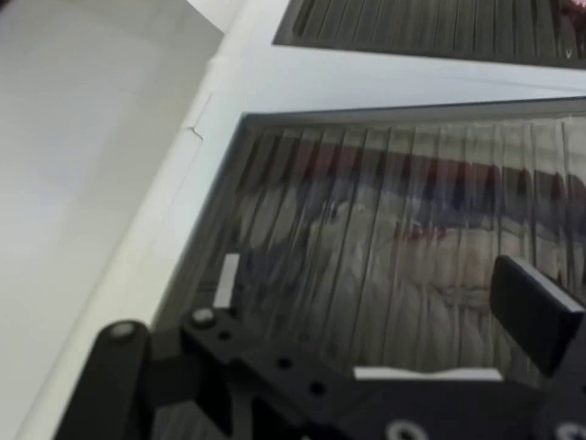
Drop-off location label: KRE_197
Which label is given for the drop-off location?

The drop-off location label is KRE_197.

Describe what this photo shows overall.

The photo is a tilted close-up of a pale frame holding dark, shiny panels with ribbed lines and blurry reflections. A plain pale surface is on the left, and black gripper parts cover much of the bottom edge.

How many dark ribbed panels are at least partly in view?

Two panels.

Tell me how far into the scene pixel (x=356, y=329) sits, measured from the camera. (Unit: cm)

I'd estimate 19.0 cm.

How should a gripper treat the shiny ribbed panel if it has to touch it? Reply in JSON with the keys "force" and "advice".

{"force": "light", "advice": "Touch it gently and avoid knocking or scraping the shiny surface with hard parts."}

